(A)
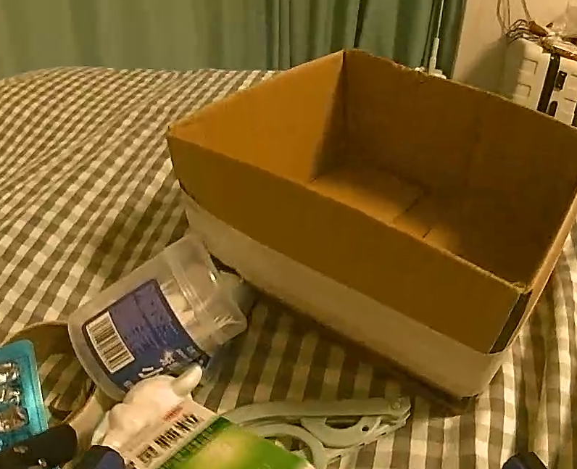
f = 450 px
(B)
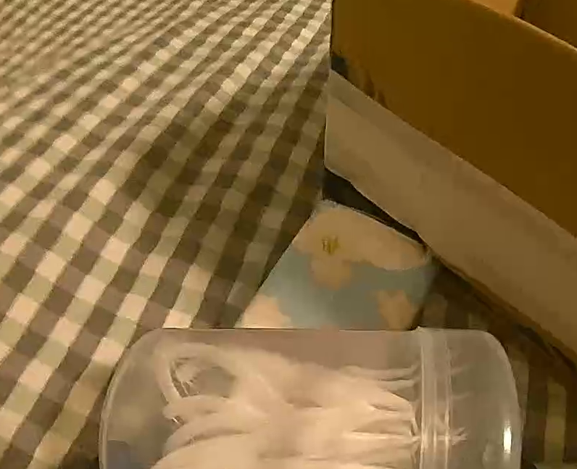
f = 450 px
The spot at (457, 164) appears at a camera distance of 0.119 m.
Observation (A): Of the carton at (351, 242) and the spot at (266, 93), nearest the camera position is the carton at (351, 242).
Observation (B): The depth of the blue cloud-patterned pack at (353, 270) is 0.150 m.
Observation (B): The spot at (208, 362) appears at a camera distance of 0.092 m.
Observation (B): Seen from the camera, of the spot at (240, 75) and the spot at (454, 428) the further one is the spot at (240, 75).
